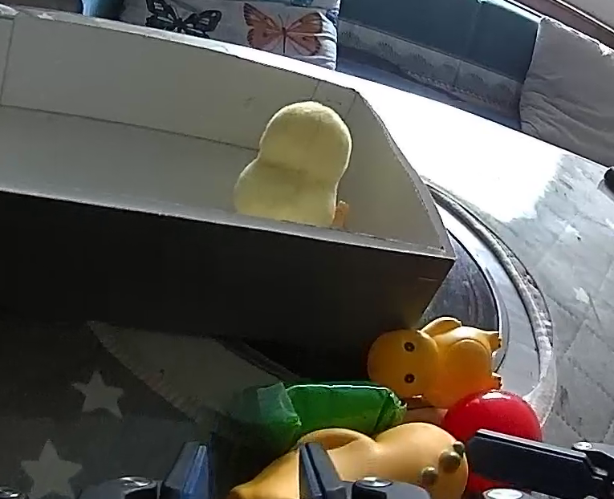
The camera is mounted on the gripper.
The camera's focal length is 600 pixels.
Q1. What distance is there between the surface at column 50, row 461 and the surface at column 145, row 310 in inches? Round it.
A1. 3 inches.

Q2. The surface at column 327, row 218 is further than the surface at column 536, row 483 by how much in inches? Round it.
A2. 4 inches.

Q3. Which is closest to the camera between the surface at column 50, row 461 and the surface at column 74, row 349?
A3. The surface at column 50, row 461.

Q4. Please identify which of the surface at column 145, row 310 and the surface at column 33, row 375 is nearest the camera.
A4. The surface at column 33, row 375.

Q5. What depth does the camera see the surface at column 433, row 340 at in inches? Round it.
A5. 11 inches.

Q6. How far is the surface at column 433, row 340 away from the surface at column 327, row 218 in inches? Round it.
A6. 3 inches.

